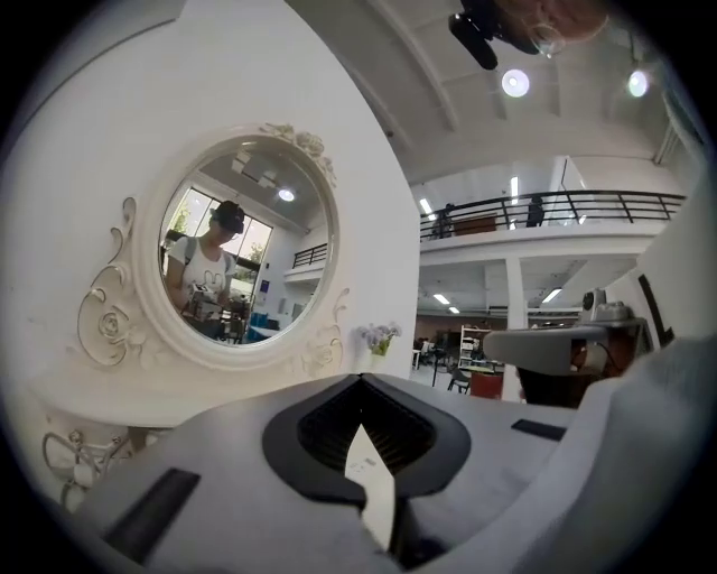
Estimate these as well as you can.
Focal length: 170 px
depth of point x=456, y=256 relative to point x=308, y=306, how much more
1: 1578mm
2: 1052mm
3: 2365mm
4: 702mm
3
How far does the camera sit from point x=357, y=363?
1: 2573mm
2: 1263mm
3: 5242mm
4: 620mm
4
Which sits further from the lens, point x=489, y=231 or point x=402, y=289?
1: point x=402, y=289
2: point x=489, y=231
2
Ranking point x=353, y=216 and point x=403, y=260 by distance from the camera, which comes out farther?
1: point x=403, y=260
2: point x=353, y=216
1
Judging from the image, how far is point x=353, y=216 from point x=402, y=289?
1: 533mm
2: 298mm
1
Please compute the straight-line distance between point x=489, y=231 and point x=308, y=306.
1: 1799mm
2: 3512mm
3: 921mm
2
